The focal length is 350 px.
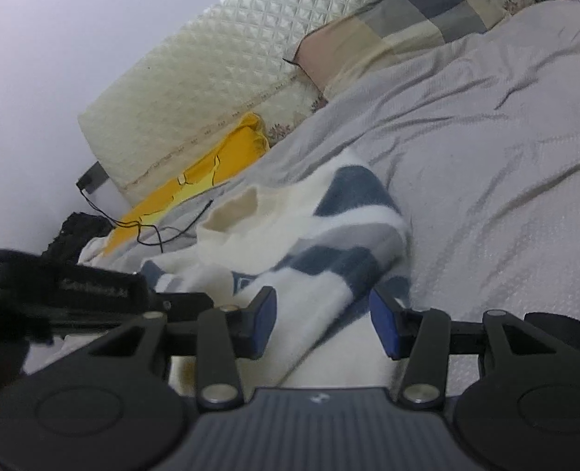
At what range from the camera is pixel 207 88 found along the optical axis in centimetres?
109.0

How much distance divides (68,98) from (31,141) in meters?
0.311

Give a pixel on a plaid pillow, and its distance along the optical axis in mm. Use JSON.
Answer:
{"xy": [409, 21], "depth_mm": 848}

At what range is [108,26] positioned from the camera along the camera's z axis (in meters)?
1.034

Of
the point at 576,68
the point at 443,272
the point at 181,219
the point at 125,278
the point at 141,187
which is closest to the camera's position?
the point at 125,278

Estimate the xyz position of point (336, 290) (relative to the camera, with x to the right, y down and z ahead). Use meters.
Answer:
(0.042, 0.051, 0.316)

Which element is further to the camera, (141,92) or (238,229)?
(141,92)

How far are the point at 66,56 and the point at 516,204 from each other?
157.1 centimetres

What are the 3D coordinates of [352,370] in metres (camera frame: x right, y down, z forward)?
(0.048, 0.108, 0.258)

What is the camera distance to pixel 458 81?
0.610m

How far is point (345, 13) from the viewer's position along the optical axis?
94.7 centimetres

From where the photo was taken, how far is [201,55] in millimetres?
1043

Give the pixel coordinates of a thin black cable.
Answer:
(153,228)

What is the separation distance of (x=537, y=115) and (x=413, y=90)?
1.104ft

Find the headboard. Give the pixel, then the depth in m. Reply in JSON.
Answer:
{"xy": [233, 64], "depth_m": 1.058}

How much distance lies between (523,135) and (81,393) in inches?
19.73

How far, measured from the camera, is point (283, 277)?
37.9cm

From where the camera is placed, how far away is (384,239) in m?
0.328

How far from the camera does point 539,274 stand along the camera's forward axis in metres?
0.223

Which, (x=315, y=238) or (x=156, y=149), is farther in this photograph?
(x=156, y=149)
